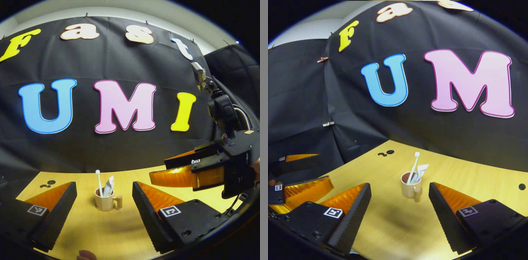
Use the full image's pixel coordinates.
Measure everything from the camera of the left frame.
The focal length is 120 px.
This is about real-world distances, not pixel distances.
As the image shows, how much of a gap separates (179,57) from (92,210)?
1170mm

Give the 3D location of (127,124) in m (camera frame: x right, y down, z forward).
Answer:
(-0.015, -0.034, 0.656)

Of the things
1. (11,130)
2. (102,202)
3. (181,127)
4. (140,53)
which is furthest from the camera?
(181,127)

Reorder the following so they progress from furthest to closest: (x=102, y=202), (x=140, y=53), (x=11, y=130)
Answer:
(x=140, y=53) > (x=11, y=130) > (x=102, y=202)

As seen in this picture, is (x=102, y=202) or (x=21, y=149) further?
(x=21, y=149)

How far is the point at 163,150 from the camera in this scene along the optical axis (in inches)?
31.01

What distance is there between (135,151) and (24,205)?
2.286 feet

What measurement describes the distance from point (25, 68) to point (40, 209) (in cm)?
77.8

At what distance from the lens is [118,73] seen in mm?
573

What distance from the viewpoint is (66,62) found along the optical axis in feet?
1.50

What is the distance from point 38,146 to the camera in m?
0.51

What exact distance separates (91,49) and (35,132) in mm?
641

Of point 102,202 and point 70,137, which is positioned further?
point 70,137

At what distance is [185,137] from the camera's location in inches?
31.87

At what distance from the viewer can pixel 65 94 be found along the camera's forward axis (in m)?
0.50

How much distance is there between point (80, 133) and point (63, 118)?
5.16 inches

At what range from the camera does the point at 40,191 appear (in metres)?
0.38

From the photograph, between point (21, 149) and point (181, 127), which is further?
point (181, 127)

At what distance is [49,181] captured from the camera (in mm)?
495

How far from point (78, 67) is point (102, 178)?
74.6 cm

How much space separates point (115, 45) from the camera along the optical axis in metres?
0.52

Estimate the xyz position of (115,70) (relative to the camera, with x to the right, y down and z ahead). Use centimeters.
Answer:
(-6.4, -37.3, 56.4)

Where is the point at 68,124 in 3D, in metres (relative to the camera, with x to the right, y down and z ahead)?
(-0.319, -0.033, 0.541)
